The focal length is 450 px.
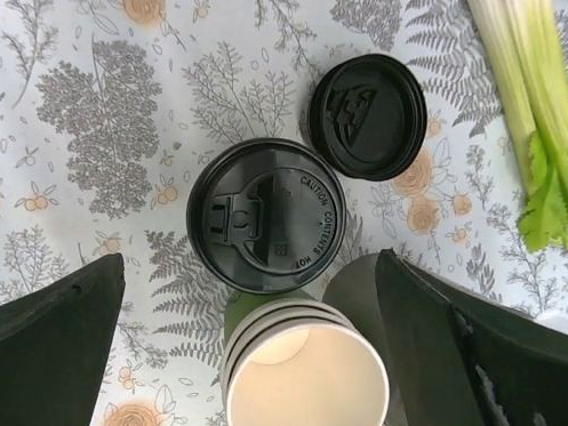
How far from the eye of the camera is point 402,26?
369 mm

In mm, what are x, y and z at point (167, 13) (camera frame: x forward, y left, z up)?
(325, 87, 149)

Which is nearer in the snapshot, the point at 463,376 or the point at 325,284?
the point at 463,376

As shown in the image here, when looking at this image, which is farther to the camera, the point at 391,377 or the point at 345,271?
the point at 345,271

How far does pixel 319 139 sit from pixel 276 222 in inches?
4.17

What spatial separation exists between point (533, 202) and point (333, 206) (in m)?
0.246

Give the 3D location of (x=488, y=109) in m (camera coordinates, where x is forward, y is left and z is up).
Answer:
(0.397, -0.177, 0.090)

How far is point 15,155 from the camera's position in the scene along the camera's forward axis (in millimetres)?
314

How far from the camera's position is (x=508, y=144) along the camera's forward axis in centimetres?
40.7

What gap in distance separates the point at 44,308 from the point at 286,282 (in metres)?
0.167

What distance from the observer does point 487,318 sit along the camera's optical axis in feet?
0.309

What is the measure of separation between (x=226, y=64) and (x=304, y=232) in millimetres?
163

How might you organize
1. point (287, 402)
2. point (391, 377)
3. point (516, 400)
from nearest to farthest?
point (516, 400)
point (391, 377)
point (287, 402)

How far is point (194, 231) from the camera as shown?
0.240m

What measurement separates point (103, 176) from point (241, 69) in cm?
13.4

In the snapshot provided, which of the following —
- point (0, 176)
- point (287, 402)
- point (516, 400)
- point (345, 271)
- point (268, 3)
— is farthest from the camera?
point (345, 271)

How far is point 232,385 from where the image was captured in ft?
0.740

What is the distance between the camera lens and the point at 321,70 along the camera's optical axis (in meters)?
0.358

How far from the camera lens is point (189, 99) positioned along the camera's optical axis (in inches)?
13.29

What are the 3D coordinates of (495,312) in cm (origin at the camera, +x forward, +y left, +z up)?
(9.8, -4.5, -2.1)

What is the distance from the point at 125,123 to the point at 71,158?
47mm

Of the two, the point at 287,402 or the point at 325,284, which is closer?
the point at 287,402

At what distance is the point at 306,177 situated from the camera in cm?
24.7
